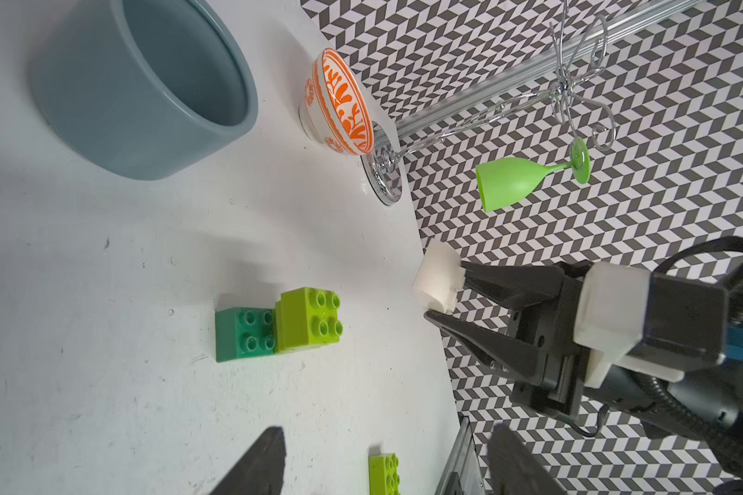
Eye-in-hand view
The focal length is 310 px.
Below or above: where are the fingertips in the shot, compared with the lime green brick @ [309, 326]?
below

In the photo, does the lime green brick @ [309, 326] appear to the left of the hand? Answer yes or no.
yes

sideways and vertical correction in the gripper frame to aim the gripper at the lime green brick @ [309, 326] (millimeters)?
left 42; down 44

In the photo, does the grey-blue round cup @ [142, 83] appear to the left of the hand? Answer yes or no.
yes

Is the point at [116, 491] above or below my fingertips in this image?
below

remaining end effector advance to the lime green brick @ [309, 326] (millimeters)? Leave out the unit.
101

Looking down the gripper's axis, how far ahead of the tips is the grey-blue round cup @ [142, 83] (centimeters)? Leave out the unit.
8.9

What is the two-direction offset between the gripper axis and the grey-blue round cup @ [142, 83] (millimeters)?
left 99; up 90

